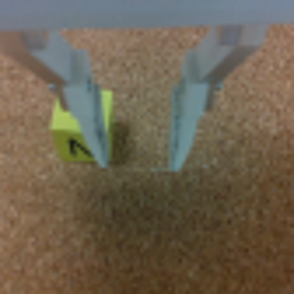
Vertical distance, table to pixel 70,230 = 0 millimeters
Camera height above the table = 215 millimeters
